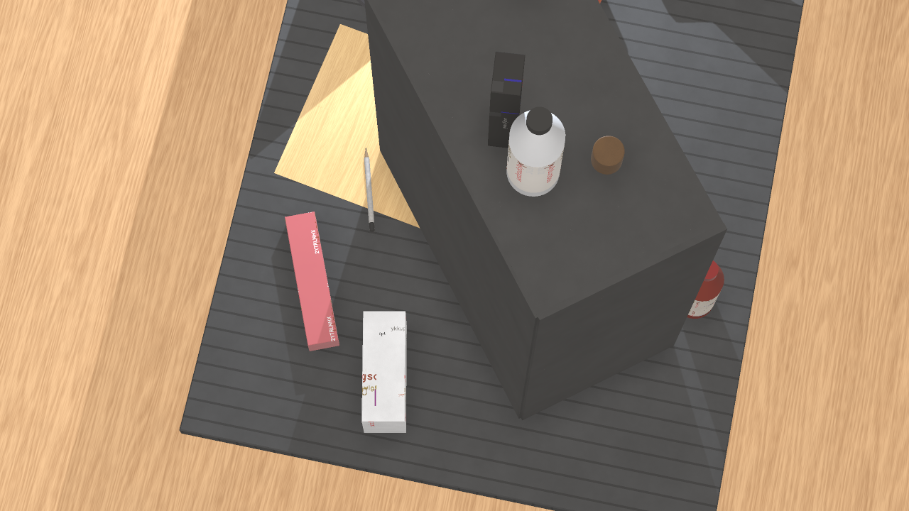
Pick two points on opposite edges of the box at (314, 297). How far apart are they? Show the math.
Physical span ≈ 21.2 cm
Endpoints: (299, 214), (324, 348)
Span in the image = √((324 − 299)² + (348 − 214)²) = 136 px
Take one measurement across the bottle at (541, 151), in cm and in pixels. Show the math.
Physical span ≈ 6.3 cm
Endpoints: (508, 149), (562, 153)
Span in the image = √((562 − 508)² + (153 − 149)²) = 54 px
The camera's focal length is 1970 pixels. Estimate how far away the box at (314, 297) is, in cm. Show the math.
Distance from the camera = focal length × physical span ÷ span in the image = 1970 × 21.2 ÷ 136 = 307.1 cm
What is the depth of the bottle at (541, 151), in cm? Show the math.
Distance from the camera = focal length × physical span ÷ span in the image = 1970 × 6.3 ÷ 54 = 229.8 cm
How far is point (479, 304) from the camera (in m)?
2.80
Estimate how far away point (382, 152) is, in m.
3.06
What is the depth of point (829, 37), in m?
3.96
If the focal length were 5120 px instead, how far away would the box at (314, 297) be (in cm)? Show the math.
Distance from the camera = focal length × physical span ÷ span in the image = 5120 × 21.2 ÷ 136 = 798.1 cm
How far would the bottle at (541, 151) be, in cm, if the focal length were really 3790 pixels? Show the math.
Distance from the camera = focal length × physical span ÷ span in the image = 3790 × 6.3 ÷ 54 = 442.2 cm
